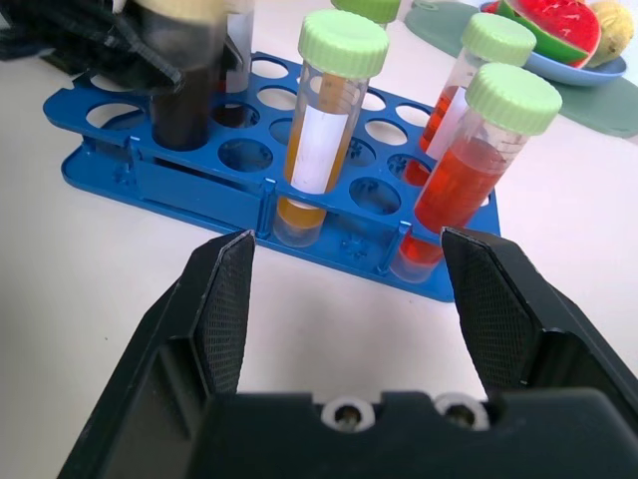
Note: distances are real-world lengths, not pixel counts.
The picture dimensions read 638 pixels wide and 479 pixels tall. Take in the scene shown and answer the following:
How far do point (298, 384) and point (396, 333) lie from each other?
0.192 ft

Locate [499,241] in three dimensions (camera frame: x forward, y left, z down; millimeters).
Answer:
(83, -39, 0)

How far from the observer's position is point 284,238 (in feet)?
0.703

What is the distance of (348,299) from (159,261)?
98 millimetres

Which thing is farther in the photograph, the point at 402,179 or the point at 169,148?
the point at 402,179

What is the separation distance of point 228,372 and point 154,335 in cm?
2.0

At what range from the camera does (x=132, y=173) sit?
0.724 feet

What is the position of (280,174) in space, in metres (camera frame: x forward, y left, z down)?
(0.192, 0.018, -0.032)

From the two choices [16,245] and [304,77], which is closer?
[304,77]

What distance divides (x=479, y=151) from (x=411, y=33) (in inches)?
15.79

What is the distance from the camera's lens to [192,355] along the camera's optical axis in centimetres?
6.3

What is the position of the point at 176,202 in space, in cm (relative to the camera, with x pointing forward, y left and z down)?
(20.6, 7.3, -2.0)

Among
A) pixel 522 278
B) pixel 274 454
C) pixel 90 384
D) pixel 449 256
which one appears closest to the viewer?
pixel 274 454

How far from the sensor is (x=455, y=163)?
0.165 m

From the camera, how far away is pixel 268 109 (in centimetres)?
22.9

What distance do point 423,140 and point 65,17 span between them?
187 millimetres

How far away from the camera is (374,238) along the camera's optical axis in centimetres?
23.0

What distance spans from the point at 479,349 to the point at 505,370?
0.036 feet

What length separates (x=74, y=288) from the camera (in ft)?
0.579

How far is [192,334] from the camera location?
6.2cm

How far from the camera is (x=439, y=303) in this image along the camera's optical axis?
219 millimetres

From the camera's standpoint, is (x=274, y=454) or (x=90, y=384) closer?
(x=274, y=454)

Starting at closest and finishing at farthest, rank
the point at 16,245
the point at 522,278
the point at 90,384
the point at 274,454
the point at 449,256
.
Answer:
the point at 274,454, the point at 522,278, the point at 449,256, the point at 90,384, the point at 16,245
